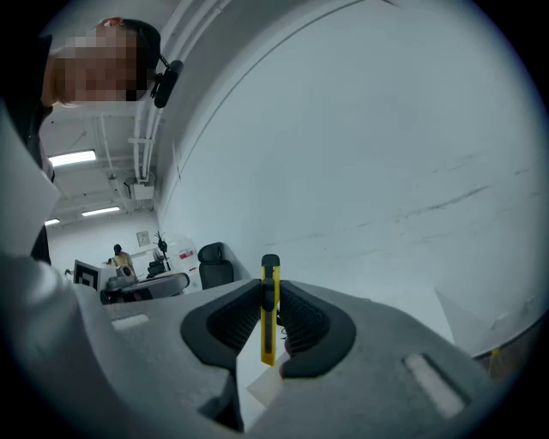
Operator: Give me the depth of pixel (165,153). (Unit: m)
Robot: About 1.880m
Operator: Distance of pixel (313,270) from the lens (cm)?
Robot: About 56.1cm
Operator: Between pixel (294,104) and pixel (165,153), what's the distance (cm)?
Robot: About 262.5cm
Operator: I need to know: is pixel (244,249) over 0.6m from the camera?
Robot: Yes
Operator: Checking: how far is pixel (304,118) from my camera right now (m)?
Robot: About 0.468m
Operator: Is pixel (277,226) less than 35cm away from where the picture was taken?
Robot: No
